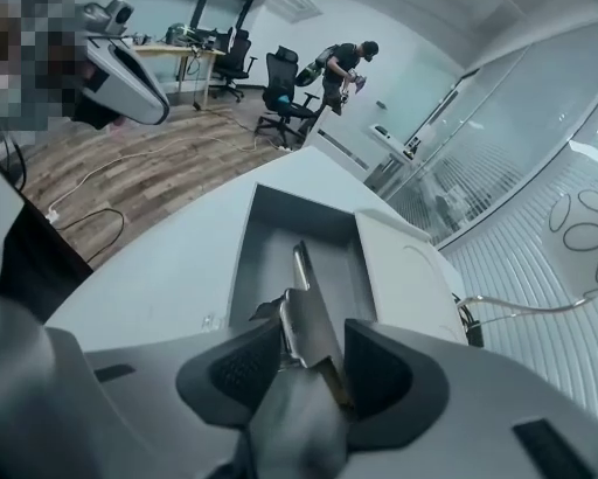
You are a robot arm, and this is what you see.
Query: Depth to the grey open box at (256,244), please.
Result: 18.3 cm
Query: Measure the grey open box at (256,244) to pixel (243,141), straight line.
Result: 202.7 cm
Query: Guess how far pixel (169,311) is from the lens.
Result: 12.4 cm
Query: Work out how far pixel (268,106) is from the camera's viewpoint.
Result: 187.8 cm
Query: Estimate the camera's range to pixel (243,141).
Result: 178.4 cm
